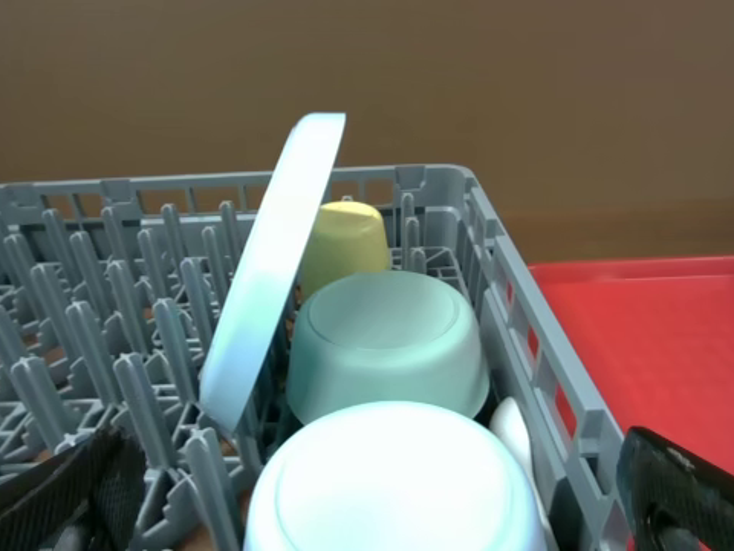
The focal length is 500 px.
**Order point (398, 328) and point (370, 94) by distance to the camera: which is closest?
A) point (398, 328)
B) point (370, 94)**
A)

**Is point (144, 245) or point (407, 525) the nearer one?
A) point (144, 245)
B) point (407, 525)**
B)

**Tell me how far into the scene point (101, 404) sits, measured from the camera.
A) 124.5 cm
B) 64.2 cm
C) 33.1 cm**
C)

